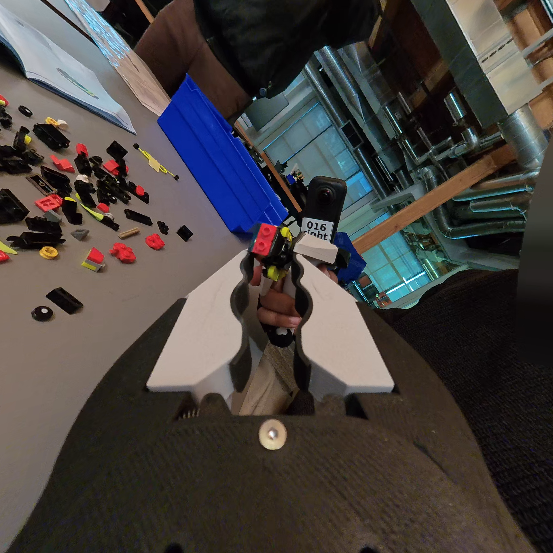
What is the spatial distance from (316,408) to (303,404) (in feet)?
0.764

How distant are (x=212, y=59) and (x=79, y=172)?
27.63 inches

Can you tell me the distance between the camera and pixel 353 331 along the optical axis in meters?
0.080

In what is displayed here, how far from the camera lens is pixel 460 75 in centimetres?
207.8

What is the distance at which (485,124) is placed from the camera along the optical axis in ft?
7.056

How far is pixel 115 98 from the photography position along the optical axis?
0.359 m

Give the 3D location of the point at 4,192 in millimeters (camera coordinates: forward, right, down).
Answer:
(133, -156, -48)

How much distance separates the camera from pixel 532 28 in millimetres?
2103

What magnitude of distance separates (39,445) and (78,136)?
27.0 cm

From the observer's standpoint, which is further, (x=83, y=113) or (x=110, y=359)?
(x=83, y=113)

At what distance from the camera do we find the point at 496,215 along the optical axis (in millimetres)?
2776

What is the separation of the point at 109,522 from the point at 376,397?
2.36 inches

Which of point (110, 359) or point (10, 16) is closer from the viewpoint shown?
point (110, 359)

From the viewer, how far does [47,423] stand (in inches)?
4.11

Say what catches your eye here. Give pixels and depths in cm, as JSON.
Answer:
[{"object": "blue bin", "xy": [215, 161], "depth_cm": 43.9}, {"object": "grey table", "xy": [90, 344], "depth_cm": 13.7}, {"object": "open instruction booklet", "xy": [60, 75], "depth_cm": 25.9}]

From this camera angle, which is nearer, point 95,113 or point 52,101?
point 52,101

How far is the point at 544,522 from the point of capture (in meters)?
0.133

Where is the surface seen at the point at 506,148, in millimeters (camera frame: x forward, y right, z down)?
(2361, 2337, -1305)
